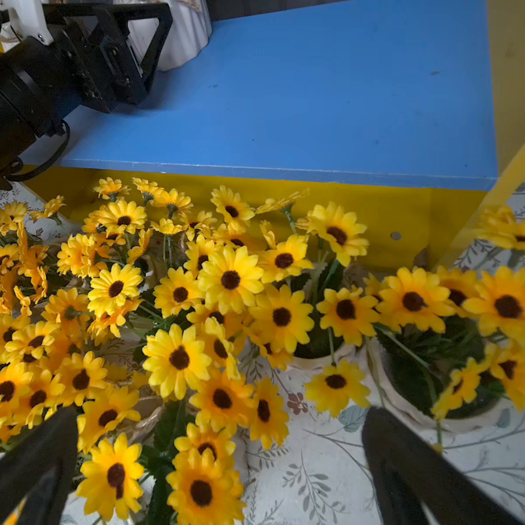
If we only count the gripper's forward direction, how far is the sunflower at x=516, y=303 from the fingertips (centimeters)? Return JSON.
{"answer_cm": 6.0}
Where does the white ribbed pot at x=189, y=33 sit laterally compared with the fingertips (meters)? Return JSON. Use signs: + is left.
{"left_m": 0.040}
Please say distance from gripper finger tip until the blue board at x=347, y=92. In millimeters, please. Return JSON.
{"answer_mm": 248}
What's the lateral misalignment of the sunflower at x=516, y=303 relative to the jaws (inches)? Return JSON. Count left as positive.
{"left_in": -5.6}
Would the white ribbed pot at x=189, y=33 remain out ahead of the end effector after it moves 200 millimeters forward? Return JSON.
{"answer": true}
